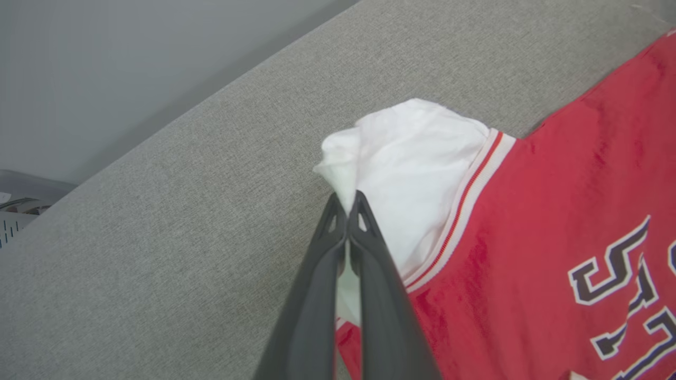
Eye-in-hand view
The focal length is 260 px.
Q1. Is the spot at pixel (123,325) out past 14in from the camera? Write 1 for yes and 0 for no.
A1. 0

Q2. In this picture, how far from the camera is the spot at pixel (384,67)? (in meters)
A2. Approx. 0.207m.

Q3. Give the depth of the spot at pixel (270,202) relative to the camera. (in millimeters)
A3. Approx. 177mm.

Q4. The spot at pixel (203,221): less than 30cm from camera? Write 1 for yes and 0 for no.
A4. 1

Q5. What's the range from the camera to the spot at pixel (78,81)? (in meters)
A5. Approx. 0.319m.

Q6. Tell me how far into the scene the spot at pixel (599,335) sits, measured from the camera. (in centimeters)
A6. Approx. 14.4cm.

